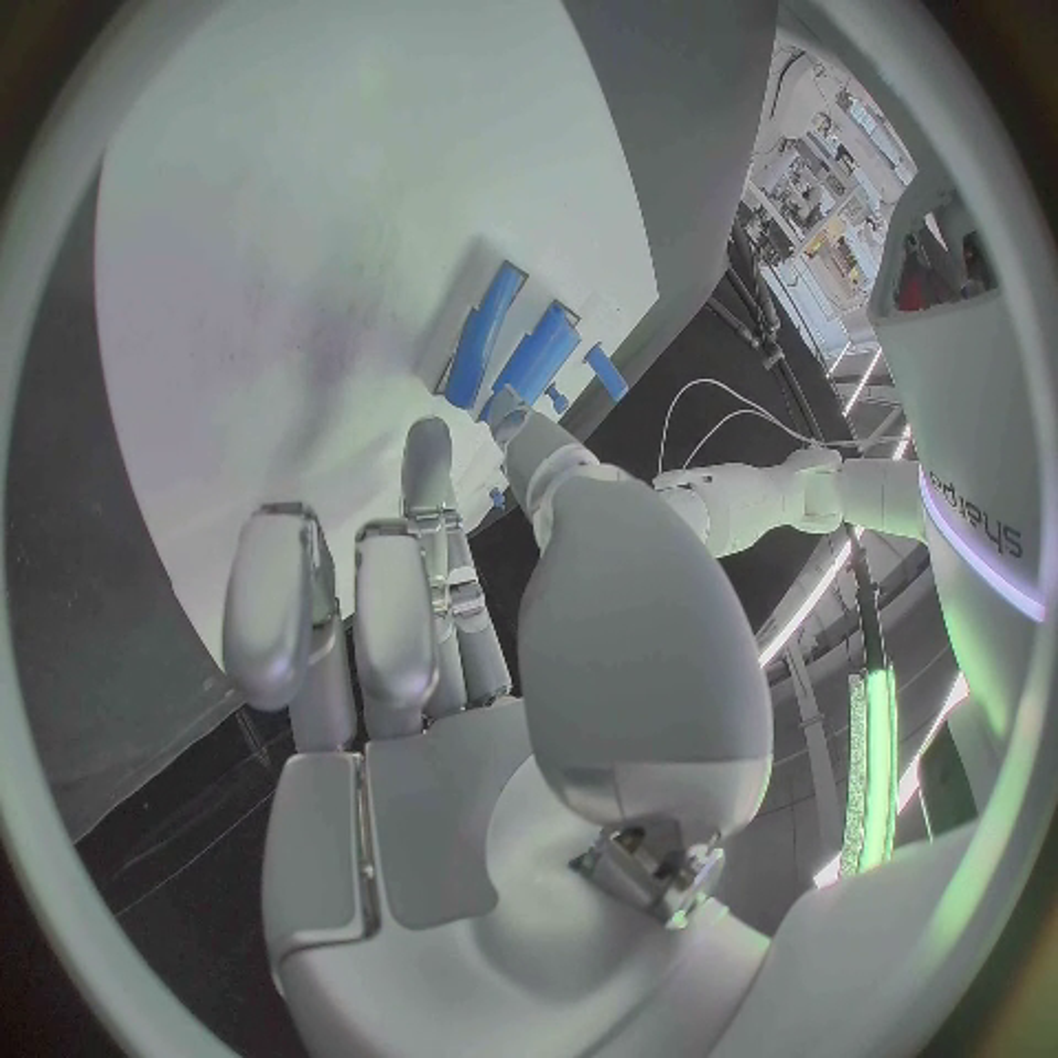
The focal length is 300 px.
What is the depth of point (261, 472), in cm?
8.7
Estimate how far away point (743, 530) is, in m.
0.363
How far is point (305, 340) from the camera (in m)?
0.070
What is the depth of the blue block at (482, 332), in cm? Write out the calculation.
Physical size: about 5.1 cm
Opposite edges: (454, 402), (511, 263)
Size in the image = sqrt((511 - 454)^2 + (402 - 263)^2) = 150 px
Depth = focal length * physical size / size in the image = 300 * 5.1 / 150 = 10.2 cm
